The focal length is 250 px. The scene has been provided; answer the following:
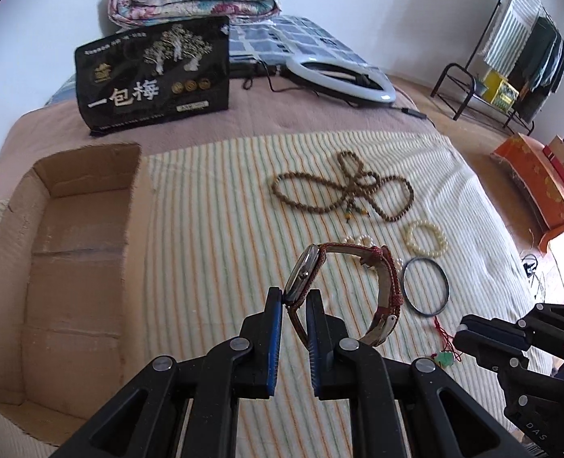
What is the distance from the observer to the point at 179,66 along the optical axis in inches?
10.71

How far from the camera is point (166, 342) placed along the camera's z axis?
0.17 meters

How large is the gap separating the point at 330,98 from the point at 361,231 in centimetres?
30.1

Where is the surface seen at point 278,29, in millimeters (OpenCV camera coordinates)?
(-25, -818, 779)

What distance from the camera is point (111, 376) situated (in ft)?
0.46

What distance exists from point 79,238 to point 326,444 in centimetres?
29.9

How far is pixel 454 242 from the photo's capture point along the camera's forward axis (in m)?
0.27

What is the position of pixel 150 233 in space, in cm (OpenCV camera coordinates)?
(-12.8, 0.3, 21.7)

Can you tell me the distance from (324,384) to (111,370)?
0.609ft

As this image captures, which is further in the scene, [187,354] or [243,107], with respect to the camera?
[243,107]

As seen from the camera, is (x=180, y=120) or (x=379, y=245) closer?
(x=379, y=245)

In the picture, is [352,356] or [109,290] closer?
[352,356]

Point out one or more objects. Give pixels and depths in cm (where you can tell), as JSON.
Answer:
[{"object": "open cardboard box", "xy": [68, 260]}, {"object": "white ring light", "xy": [340, 74]}, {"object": "red-strapped wristwatch", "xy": [388, 289], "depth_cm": 11.0}, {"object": "black printed bag", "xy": [154, 74], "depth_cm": 26.7}, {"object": "striped cloth", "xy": [210, 236], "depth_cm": 22.7}]

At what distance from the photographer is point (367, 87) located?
18.20 inches

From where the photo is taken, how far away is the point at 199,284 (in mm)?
202

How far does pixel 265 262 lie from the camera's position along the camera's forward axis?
0.730 ft

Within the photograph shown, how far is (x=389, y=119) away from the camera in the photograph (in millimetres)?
420

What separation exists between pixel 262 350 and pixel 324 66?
24.88 inches
